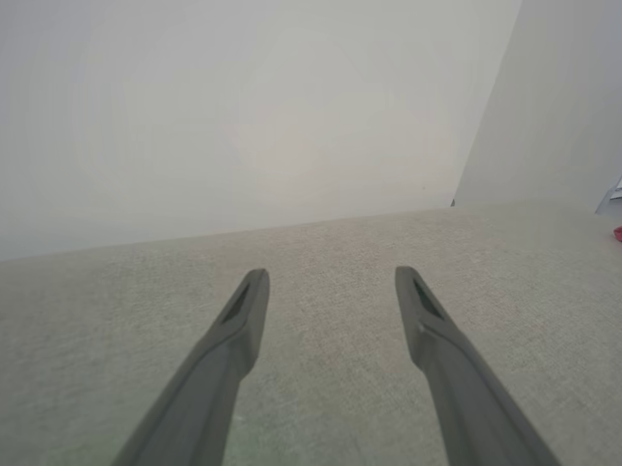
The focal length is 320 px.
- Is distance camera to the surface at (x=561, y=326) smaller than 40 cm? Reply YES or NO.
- YES
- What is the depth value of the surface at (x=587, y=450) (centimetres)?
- 12.9 cm
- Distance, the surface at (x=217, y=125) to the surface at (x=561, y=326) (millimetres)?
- 419 mm
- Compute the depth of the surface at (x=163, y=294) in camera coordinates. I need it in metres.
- 0.208 m
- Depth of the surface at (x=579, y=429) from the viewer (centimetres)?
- 13.8 cm
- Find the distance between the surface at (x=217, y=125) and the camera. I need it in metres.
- 0.419 m
